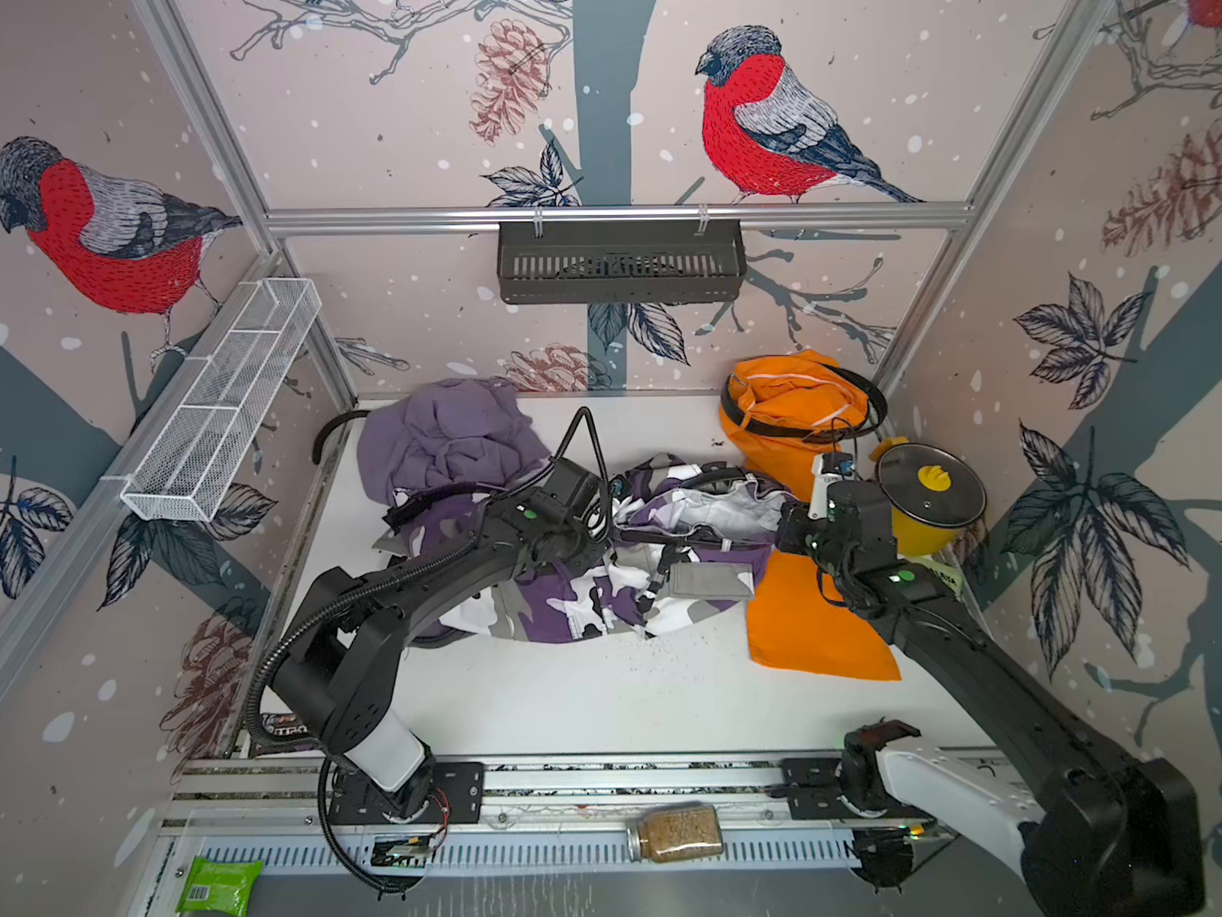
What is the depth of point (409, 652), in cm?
87.0
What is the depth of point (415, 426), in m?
1.099
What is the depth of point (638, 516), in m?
0.855
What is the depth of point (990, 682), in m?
0.481
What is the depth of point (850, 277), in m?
1.068
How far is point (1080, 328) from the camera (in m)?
0.720
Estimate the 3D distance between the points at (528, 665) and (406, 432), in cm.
51.1
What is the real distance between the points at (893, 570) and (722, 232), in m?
0.608
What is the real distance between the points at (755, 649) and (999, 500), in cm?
45.1
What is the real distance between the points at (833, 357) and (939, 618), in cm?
80.9
